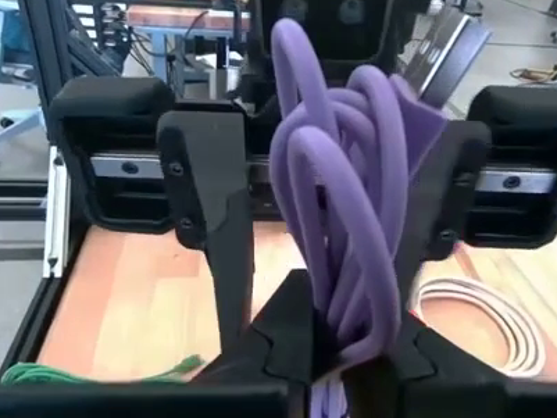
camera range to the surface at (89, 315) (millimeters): 466
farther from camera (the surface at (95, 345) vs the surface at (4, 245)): surface at (4, 245)
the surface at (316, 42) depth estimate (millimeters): 162
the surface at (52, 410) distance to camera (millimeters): 33
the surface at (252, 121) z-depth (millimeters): 163
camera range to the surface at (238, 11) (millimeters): 1698
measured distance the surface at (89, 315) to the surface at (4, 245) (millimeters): 1575
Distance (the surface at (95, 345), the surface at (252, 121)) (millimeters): 360
